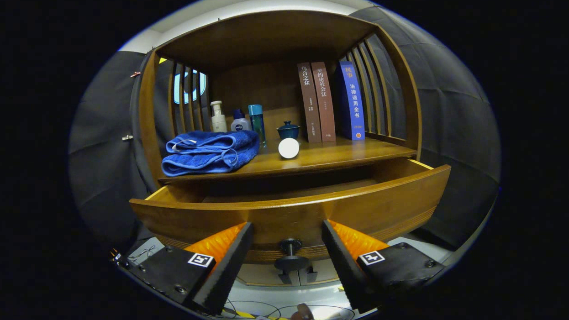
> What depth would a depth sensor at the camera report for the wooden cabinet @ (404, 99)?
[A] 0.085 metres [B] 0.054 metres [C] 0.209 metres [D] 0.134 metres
C
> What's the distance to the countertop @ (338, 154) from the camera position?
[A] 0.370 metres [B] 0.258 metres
B
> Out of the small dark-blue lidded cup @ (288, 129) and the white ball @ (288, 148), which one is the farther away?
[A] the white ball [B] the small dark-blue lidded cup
B
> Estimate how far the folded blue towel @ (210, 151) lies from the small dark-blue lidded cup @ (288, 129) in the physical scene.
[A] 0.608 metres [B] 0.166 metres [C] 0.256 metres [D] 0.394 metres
C
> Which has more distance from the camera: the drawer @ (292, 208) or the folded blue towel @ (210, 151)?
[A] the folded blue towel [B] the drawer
A
